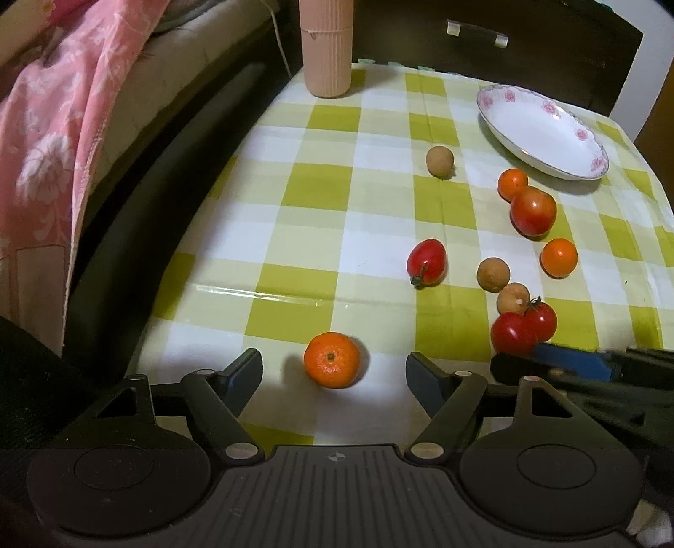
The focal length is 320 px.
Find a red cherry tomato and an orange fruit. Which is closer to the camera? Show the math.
Red cherry tomato: at (426, 261), depth ≈ 20.4 cm
Orange fruit: at (331, 354), depth ≈ 17.0 cm
Depths: 17.0 < 20.4
Closer: orange fruit
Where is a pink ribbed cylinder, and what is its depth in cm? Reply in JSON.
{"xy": [326, 21], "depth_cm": 24.2}
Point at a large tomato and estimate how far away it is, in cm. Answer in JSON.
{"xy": [532, 206], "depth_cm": 21.7}
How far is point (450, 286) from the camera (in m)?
0.219
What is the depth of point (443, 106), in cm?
33.4
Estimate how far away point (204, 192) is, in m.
0.257
